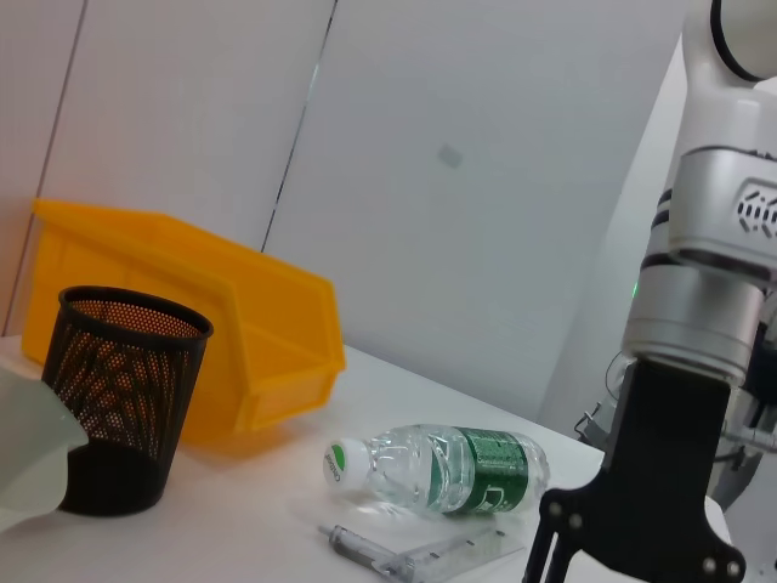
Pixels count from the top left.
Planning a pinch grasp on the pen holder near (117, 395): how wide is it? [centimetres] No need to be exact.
7
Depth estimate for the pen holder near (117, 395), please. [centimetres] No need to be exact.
38
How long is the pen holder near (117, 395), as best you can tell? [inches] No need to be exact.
5
